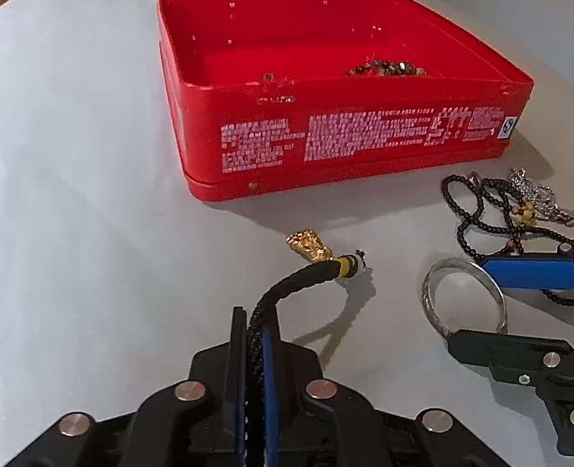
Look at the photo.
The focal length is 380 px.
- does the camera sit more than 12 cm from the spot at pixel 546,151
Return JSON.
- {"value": true}
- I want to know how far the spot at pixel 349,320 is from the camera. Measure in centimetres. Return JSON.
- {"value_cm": 15.8}
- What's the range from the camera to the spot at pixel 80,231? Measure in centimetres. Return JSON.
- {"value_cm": 17.3}
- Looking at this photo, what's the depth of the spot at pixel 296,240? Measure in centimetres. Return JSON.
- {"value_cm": 18.2}
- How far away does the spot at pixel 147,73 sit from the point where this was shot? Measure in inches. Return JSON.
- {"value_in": 11.3}
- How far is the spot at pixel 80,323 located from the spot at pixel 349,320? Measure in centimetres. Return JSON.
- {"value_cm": 11.7}
